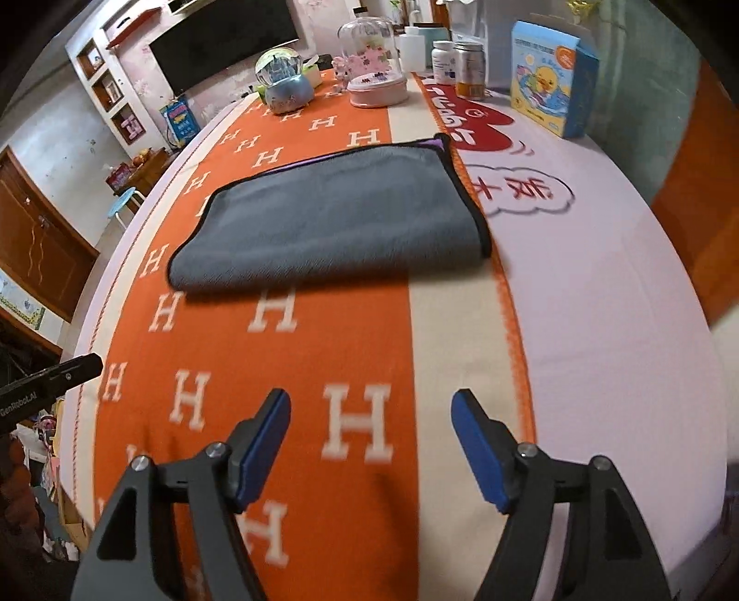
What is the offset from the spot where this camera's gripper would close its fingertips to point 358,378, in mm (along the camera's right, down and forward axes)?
(-9, 3, 53)

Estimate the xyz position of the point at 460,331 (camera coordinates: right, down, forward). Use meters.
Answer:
(0.060, 0.009, 0.185)

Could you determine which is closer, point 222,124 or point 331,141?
point 331,141

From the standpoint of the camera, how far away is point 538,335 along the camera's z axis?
17.3 cm

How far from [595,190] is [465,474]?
0.330 metres

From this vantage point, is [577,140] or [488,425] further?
[577,140]

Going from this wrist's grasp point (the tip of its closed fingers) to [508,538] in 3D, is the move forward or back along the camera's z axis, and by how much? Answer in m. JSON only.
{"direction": "back", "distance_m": 0.085}

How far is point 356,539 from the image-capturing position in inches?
5.27

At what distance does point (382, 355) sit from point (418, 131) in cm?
31.2

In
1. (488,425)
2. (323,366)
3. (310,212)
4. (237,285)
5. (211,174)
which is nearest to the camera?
(488,425)

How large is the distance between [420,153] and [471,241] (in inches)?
5.81

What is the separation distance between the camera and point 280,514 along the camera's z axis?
0.480 ft

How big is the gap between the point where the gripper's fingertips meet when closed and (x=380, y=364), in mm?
56

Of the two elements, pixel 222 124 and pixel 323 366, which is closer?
pixel 323 366

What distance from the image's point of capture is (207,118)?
63.94 inches

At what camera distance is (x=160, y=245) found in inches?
12.41

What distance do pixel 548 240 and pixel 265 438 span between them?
0.826 feet

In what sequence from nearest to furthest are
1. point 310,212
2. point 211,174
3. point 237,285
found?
1. point 237,285
2. point 310,212
3. point 211,174

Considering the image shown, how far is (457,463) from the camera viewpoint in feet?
0.482

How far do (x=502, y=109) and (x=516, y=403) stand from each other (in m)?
0.461

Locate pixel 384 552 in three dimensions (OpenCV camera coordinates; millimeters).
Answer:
(8, 141, 127)

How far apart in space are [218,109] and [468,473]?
8.638 ft

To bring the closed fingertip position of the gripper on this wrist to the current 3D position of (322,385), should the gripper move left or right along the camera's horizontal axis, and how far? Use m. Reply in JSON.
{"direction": "left", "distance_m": 0.034}

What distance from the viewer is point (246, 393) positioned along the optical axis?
191 mm

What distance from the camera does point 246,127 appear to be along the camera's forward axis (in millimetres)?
463

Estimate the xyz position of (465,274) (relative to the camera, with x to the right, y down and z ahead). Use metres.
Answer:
(0.071, -0.033, 0.205)

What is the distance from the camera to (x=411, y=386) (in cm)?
17.5
